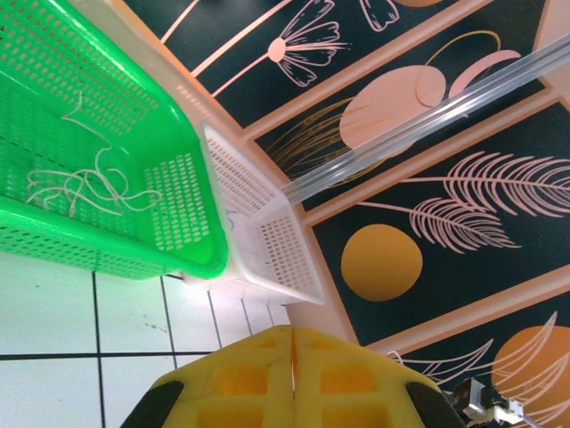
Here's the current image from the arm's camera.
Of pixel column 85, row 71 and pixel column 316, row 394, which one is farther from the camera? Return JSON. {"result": "pixel column 85, row 71"}
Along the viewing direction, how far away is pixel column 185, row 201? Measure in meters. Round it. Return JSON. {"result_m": 0.45}
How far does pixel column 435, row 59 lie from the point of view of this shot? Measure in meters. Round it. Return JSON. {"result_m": 0.70}
